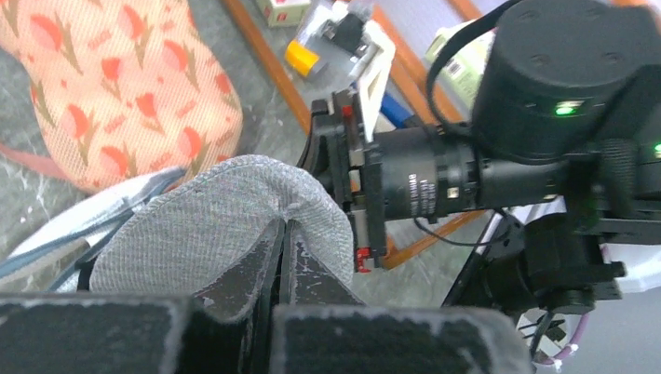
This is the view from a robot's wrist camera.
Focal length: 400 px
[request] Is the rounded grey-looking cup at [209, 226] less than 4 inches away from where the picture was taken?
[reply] Nope.
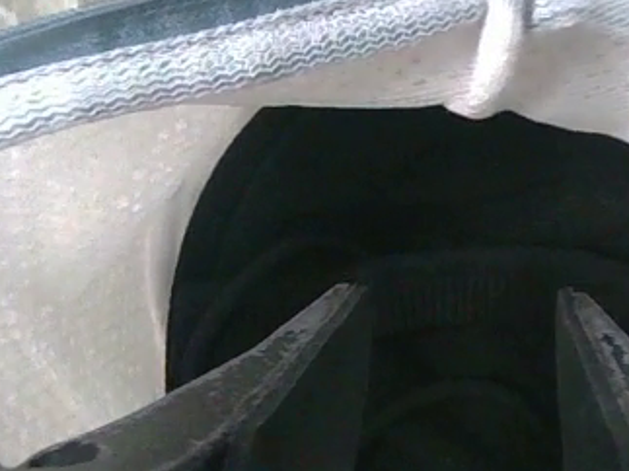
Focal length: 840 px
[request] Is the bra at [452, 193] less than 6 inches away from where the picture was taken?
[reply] Nope.
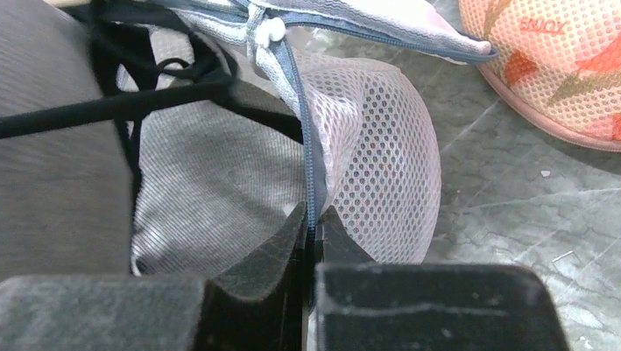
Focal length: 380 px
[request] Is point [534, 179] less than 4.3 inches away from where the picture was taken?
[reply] Nope.
